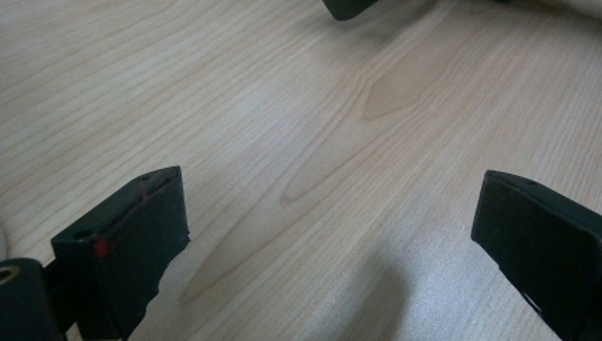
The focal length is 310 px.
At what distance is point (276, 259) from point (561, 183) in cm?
13.8

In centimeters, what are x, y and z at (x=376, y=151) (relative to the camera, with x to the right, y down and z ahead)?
(3.5, -0.9, 14.1)

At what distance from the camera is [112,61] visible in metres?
0.15

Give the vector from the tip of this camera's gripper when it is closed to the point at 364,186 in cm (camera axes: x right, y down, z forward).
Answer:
(1.7, -0.1, 1.8)

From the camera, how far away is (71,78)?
142 mm

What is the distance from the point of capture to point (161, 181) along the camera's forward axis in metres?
0.08

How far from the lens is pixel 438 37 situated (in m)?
0.19

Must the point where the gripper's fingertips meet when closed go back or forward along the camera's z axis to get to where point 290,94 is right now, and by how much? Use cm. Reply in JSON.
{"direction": "forward", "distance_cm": 3.8}

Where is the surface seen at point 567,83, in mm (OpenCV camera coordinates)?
(157, -52, 181)

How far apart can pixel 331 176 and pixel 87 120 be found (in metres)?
0.11

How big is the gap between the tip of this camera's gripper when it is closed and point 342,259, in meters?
0.03

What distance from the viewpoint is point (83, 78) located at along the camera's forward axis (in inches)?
5.61

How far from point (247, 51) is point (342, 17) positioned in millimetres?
54

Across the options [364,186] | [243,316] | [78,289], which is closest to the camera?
[78,289]

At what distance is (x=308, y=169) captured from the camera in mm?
132

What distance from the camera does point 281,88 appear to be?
153mm

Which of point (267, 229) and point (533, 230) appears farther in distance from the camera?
point (267, 229)

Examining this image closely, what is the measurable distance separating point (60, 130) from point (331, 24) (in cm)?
14.8

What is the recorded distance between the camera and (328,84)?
0.519 ft

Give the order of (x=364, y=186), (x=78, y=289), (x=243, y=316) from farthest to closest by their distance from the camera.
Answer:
(x=364, y=186) > (x=243, y=316) > (x=78, y=289)

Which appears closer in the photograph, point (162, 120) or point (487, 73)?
point (162, 120)

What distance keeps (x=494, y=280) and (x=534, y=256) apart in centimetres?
5.5

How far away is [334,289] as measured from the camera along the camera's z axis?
10.9 cm

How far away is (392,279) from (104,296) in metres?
0.09

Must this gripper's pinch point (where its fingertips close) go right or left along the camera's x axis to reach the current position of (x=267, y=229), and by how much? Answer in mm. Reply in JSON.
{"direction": "left", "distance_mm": 22}

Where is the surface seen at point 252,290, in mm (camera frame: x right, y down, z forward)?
(-17, 41, 106)

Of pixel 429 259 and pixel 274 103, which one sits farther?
pixel 274 103
